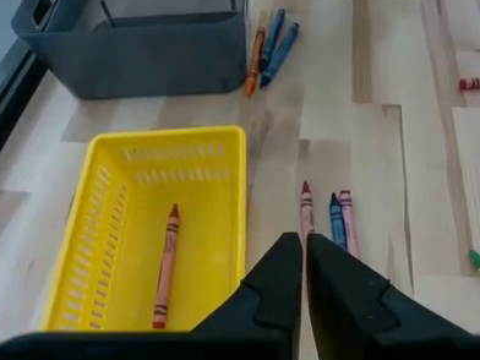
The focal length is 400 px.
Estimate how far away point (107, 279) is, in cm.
27.4
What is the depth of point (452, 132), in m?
0.334
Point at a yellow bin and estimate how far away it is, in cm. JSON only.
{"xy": [151, 170], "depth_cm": 30.9}
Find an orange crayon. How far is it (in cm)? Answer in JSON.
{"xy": [173, 224], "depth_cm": 29.8}
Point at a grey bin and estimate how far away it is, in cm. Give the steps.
Location: (157, 47)
Endpoints: (14, 29), (245, 27)
Size in pixels = √((245 − 14)² + (29 − 27)²) = 231 px
Actual size ≈ 19.2 cm
Depth = focal length × actual size ÷ size in pixels = 400 × 19.2 ÷ 231 = 33.2 cm
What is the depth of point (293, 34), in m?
0.407
